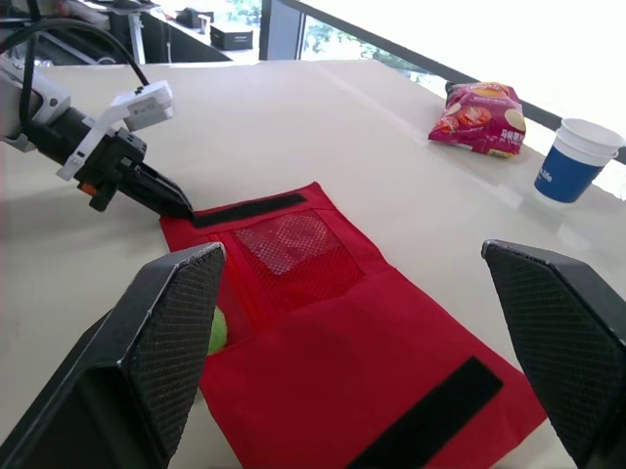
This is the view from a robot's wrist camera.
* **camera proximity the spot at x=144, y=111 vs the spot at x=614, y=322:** the spot at x=614, y=322
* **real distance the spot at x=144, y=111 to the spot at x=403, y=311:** 280 millimeters
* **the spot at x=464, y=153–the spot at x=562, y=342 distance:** 577 millimeters
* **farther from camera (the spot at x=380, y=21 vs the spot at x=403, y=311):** the spot at x=380, y=21
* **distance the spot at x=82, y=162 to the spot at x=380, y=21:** 876 millimeters
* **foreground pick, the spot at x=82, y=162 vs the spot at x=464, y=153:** the spot at x=82, y=162
